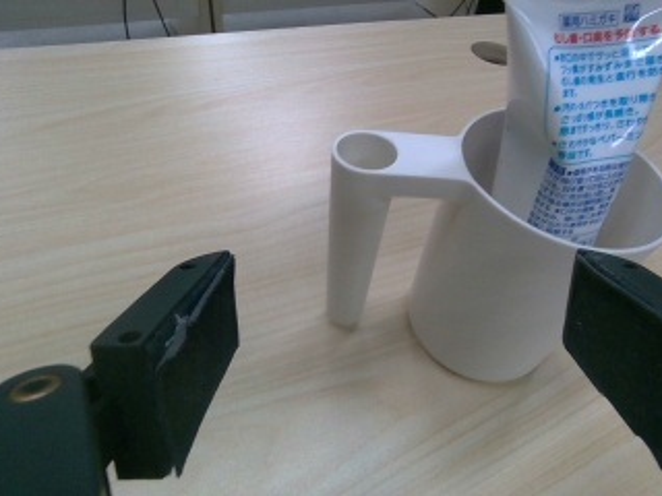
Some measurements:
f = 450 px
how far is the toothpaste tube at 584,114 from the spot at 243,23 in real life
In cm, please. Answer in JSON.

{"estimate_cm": 147.9}

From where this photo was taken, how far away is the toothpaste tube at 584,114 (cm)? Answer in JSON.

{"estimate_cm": 12.4}

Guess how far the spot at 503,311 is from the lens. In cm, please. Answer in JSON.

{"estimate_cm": 15.7}

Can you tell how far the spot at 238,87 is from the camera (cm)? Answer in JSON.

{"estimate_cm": 34.4}

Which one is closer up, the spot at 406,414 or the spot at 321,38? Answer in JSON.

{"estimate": "spot at 406,414"}

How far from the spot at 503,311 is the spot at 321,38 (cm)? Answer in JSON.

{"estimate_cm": 34.0}

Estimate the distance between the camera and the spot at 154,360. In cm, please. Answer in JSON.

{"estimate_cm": 6.5}

